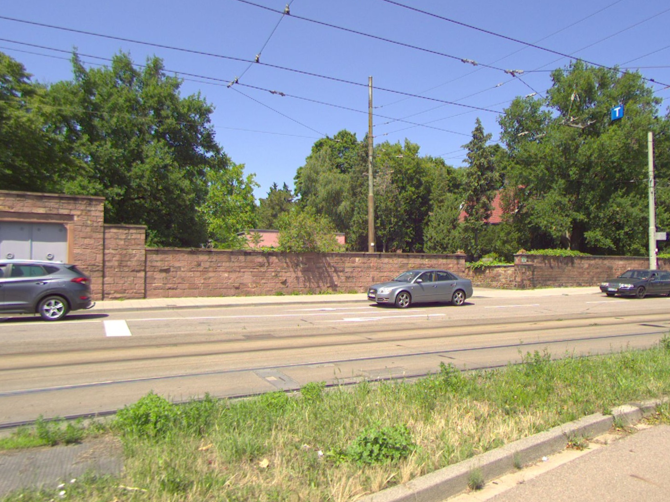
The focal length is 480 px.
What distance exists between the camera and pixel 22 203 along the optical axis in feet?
57.4

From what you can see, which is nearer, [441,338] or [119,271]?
[441,338]

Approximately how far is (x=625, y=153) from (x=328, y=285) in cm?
3403

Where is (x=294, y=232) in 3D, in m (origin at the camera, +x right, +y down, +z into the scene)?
(-1.84, -0.83, 21.64)

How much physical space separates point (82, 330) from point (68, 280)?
2772 mm

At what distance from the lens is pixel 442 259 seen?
83.7 feet

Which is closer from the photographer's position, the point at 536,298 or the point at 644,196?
the point at 536,298

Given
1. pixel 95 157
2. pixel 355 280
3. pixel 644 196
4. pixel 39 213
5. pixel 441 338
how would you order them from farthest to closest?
1. pixel 644 196
2. pixel 95 157
3. pixel 355 280
4. pixel 39 213
5. pixel 441 338

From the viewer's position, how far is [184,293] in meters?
19.9

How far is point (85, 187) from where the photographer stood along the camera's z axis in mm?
29910

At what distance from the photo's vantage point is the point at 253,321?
1314 cm

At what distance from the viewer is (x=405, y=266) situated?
80.3 feet

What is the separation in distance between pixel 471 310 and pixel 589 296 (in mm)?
8796

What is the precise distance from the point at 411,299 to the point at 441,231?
27.5 metres

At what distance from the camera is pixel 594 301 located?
19.6 metres

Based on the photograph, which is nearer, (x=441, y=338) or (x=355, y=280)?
(x=441, y=338)

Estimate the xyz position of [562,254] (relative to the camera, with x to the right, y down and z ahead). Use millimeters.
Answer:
(14500, 208, 30099)

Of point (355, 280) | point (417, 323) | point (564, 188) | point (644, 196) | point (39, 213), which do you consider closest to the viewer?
point (417, 323)

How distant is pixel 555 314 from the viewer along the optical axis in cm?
1415

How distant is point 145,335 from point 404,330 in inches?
226

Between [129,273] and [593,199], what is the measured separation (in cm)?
4007

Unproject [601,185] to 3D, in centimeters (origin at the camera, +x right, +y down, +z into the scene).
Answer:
(2557, -600, 4531)

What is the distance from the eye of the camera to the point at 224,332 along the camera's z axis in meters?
10.8
